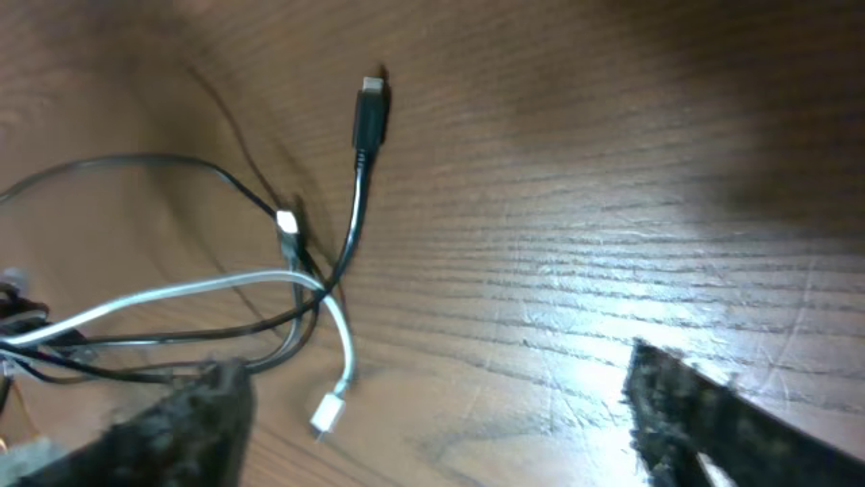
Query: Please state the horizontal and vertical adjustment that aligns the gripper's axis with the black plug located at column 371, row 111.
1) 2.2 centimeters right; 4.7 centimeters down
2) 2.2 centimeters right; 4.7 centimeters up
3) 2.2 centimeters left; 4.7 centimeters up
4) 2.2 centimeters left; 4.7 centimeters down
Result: 3)
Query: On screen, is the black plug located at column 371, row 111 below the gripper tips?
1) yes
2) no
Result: 2)
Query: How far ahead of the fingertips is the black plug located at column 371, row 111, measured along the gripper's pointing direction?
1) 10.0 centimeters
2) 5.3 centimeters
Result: 1)
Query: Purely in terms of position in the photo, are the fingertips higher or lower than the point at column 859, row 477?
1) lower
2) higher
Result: 2)
